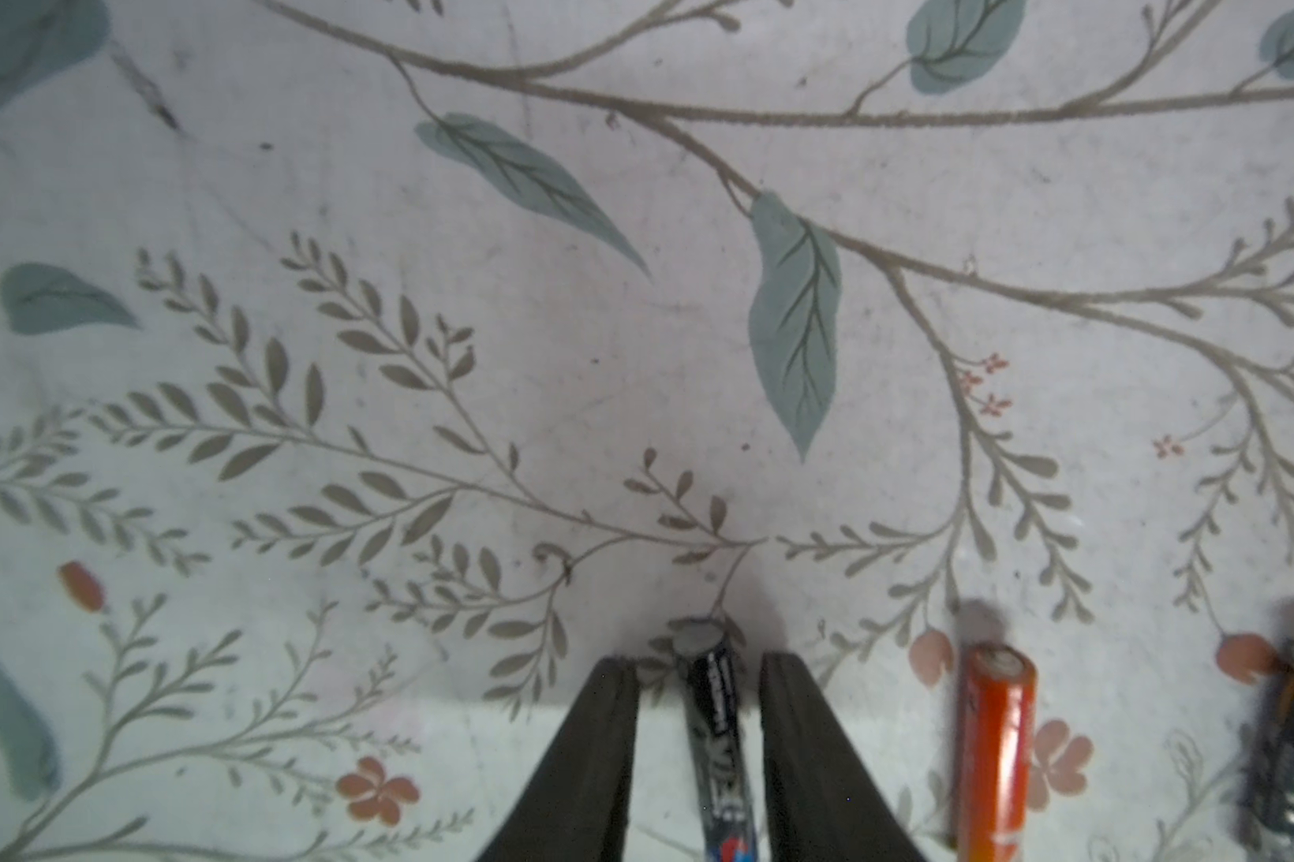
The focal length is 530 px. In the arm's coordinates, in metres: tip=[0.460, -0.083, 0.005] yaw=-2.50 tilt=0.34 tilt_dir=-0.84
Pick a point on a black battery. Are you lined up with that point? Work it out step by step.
Black battery: at (716, 726)
Where the gripper would land: (712, 682)
Offset right in the image ≈ 0.000 m
Offset up in the image ≈ -0.003 m
Image right, in the arm's axes = (cos(yaw), sin(yaw)) = (cos(-2.50), sin(-2.50)) = (-0.801, -0.598)
Image up, in the arm's axes = (-sin(yaw), cos(yaw)) = (0.598, -0.801)
Move = offset right × image right + offset up × image up = 0.000 × (-0.801, -0.598) + (-0.003) × (0.598, -0.801) = (-0.002, 0.002) m
Target = tip + move = (0.460, -0.083) + (-0.002, 0.002) = (0.458, -0.081) m
Length of the move = √((-0.002)² + 0.002²) = 0.003 m
Lined up (within 0.02 m)? 0.003 < 0.02, so yes
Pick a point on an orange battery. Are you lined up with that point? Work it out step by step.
Orange battery: at (994, 744)
Where the gripper would land: (712, 682)
Offset right in the image ≈ 0.048 m
Offset up in the image ≈ -0.006 m
Image right, in the arm's axes = (cos(yaw), sin(yaw)) = (cos(-2.50), sin(-2.50)) = (-0.801, -0.598)
Image up, in the arm's axes = (-sin(yaw), cos(yaw)) = (0.598, -0.801)
Move = offset right × image right + offset up × image up = 0.048 × (-0.801, -0.598) + (-0.006) × (0.598, -0.801) = (-0.042, -0.024) m
Target = tip + move = (0.460, -0.083) + (-0.042, -0.024) = (0.418, -0.107) m
Length of the move = √((-0.042)² + (-0.024)²) = 0.048 m
Lined up (within 0.02 m)? 0.048 ≥ 0.02, so no
